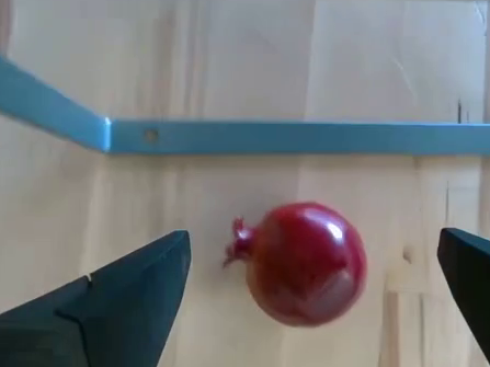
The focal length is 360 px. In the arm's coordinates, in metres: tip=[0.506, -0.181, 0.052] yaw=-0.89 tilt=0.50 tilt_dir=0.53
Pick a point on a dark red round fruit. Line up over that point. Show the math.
Dark red round fruit: pixel (303, 262)
Spot straight below the gripper: (315, 240)
Gap right in the picture ≈ -0.003 m
Gap up in the picture ≈ -0.007 m
Picture right, in the arm's axes = (cos(yaw), sin(yaw)) = (cos(-0.89), sin(-0.89)) = (0.629, -0.777)
Picture up, in the arm's axes = (-sin(yaw), cos(yaw)) = (0.777, 0.629)
Move = gap right × picture right + gap up × picture up = -0.003 × (0.629, -0.777) + (-0.007) × (0.777, 0.629) = (-0.007, -0.002) m
New position = tip + move = (0.506, -0.181) + (-0.007, -0.002) = (0.499, -0.183) m
Length of the move = √((-0.007)² + (-0.002)²) = 0.007 m
Already lined up (within 0.02 m)? 0.007 < 0.02, so yes
